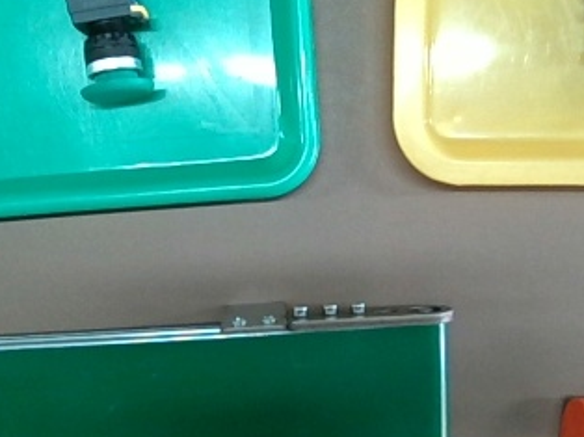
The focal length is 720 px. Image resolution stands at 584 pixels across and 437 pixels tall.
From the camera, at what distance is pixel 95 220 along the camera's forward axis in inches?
16.41

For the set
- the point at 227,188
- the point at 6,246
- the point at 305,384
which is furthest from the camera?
the point at 6,246

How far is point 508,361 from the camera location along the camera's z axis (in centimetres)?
42.3

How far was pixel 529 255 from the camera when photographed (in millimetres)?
418

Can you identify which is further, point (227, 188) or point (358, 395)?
point (227, 188)

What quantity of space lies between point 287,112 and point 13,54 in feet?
0.517

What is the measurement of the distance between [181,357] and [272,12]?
0.194m

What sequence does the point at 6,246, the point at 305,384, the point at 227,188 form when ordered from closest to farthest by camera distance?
the point at 305,384, the point at 227,188, the point at 6,246

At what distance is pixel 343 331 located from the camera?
352 millimetres

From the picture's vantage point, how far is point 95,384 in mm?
352

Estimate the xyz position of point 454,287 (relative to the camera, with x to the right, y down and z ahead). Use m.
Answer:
(0.095, 0.041, 0.420)

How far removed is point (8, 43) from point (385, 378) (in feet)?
0.911

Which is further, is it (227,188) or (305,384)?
(227,188)

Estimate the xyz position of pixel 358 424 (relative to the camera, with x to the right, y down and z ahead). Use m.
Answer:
(0.033, 0.104, 0.355)

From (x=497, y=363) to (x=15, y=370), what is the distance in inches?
10.65

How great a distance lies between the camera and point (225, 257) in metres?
0.418

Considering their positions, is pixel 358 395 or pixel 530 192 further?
pixel 530 192

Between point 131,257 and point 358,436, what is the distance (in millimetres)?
166

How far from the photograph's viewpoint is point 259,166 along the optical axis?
40.5 cm

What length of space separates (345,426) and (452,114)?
7.20 inches

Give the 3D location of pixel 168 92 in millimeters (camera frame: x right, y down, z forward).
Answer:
(-70, -70, 411)

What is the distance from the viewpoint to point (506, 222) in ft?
1.367

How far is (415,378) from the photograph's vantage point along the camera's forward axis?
35.4 centimetres
